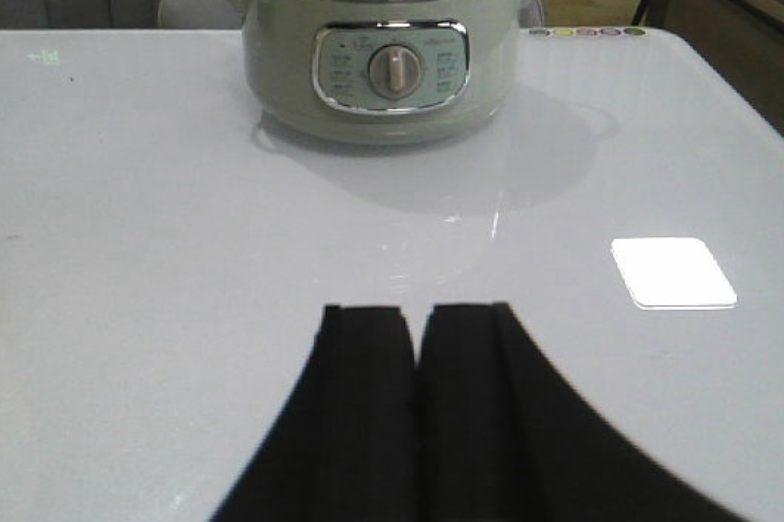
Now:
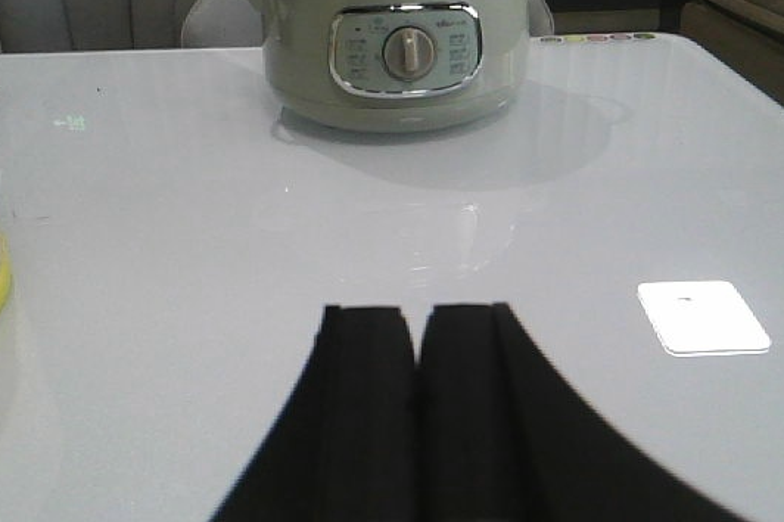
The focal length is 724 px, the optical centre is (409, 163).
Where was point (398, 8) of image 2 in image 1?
[385, 25]
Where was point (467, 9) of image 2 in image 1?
[456, 26]
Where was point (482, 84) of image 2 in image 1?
[469, 100]
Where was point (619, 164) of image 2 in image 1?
[604, 187]
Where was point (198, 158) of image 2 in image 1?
[175, 167]
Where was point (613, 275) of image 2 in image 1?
[594, 322]
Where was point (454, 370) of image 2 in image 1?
on the gripper
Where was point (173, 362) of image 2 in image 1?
[148, 416]
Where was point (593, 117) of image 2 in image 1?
[579, 128]
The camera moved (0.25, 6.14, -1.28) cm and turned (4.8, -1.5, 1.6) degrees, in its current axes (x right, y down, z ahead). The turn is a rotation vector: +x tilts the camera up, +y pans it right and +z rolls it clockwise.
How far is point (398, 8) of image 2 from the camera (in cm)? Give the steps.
In image 1: (385, 25)
Lens distortion: small
With the camera's turn undone = (385, 25) rotated by (-4.8, 1.5, -1.6) degrees = (401, 88)
Parallax in y = 88 - 8 = 80 px
Pixels from centre = 88 - 163 = -75 px
Depth = (focal length * move down - pixels from centre * move ahead) / parallax = (724 * 6.14 - (-75) * (-1.28)) / 80 = (4445.36 - 96) / 80 = 4349.36 / 80 = 54.4 cm
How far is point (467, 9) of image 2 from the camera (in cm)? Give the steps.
In image 1: (456, 26)
Lens distortion: small
With the camera's turn undone = (456, 26) rotated by (-4.8, 1.5, -1.6) degrees = (471, 86)
Parallax in y = 86 - 9 = 77 px
Pixels from centre = 86 - 163 = -77 px
Depth = (focal length * move down - pixels from centre * move ahead) / parallax = (724 * 6.14 - (-77) * (-1.28)) / 77 = (4445.36 - 98.56) / 77 = 4346.8 / 77 = 56.5 cm
